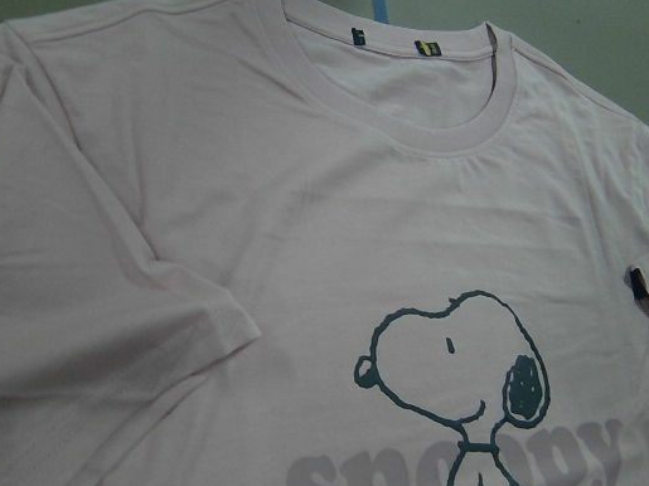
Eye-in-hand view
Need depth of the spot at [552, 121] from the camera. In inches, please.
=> roughly 16.4in
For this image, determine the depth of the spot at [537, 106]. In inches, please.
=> roughly 16.4in
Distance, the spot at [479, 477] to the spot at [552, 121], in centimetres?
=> roughly 25.3cm
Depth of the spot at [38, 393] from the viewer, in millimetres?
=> roughly 228mm
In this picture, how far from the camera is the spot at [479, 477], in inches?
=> roughly 11.6in
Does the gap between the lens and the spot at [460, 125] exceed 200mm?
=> yes
